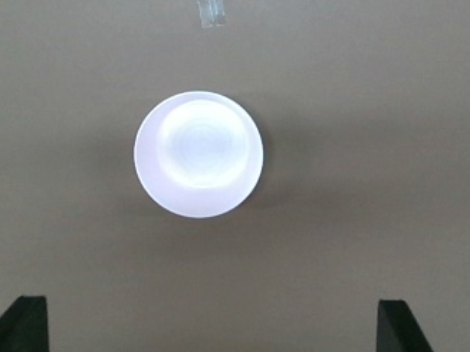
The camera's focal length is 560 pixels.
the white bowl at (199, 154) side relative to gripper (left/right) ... left
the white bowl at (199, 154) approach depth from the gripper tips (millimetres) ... 393
